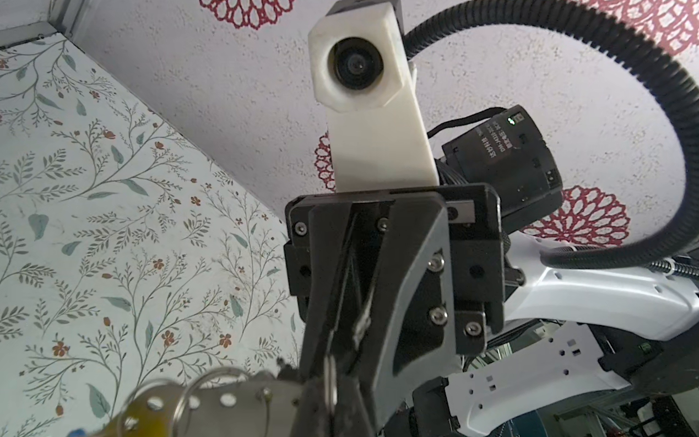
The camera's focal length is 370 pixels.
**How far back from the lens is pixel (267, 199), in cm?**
Its depth is about 76.7cm.

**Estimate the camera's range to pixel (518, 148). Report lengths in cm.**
Around 22.1cm.

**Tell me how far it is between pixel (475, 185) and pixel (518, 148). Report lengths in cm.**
Somewhere around 6.9cm.

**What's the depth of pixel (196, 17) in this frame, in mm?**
The camera is 579mm from pixel (196, 17).

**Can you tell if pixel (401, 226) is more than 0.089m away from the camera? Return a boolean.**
True

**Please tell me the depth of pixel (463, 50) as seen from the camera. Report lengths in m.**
It's 0.576m away.

